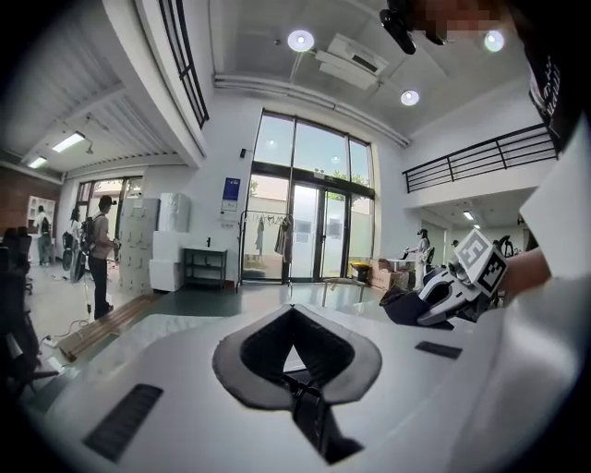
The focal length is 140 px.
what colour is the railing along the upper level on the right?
black
Which of these two is further from the camera: the surface at [205, 308], the surface at [323, 200]?
surface at [323, 200]
what is distance of the surface at [307, 214] to the camera
Give it in m. A rough figure will do. Number only.
3.2
whats closer to the camera the surface at [365, 188] or the surface at [228, 151]
surface at [228, 151]
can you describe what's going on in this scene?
it's a wide fisheye view of a big, bright indoor space with tall windows, an upper level and several people around. a pale surface fills the front, and a gripper-like device with printed square markers is on the right. further back there are glass doors, some stacked units and clothes on a rack.
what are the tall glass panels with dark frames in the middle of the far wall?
they're big windows with glass doors.
Who's farther from the camera here, the surface at [251, 254] or the cloth at [399, 308]?
surface at [251, 254]
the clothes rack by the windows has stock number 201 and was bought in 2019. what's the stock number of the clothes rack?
the clothes rack's stock number is 201.
